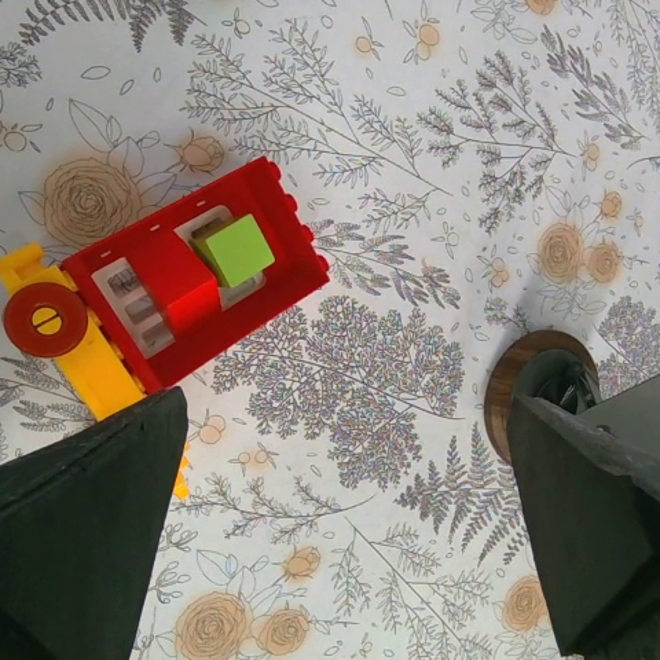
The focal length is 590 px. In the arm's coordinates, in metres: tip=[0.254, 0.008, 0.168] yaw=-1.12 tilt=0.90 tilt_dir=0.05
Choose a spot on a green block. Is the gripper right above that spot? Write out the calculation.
Green block: pixel (233, 246)
Spot straight below the gripper: (226, 360)
Gap right in the picture ≈ 0.005 m
Gap up in the picture ≈ 0.049 m
Picture right, in the arm's axes = (cos(yaw), sin(yaw)) = (cos(-1.12), sin(-1.12)) = (0.436, -0.900)
Picture up, in the arm's axes = (-sin(yaw), cos(yaw)) = (0.900, 0.436)
Move = gap right · picture right + gap up · picture up = 0.005 · (0.436, -0.900) + 0.049 · (0.900, 0.436) = (0.046, 0.017) m
Goal = tip + move = (0.254, 0.008) + (0.046, 0.017) = (0.300, 0.025) m
Distance to move = √(0.046² + 0.017²) = 0.049 m
Lined up (within 0.02 m)? 0.049 ≥ 0.02, so no
